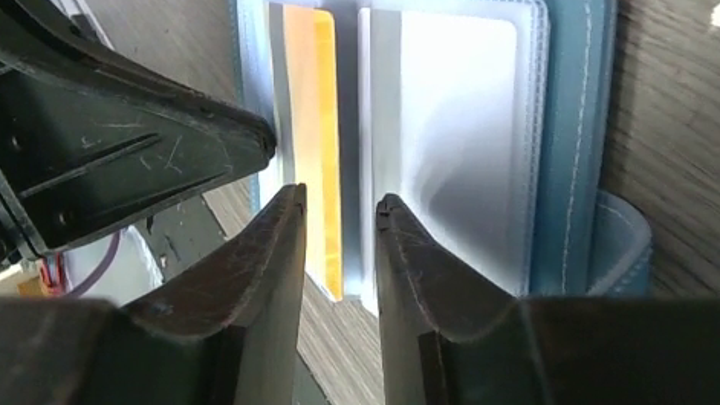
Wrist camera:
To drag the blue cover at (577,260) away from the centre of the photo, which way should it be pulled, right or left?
right
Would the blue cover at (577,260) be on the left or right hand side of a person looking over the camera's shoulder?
right
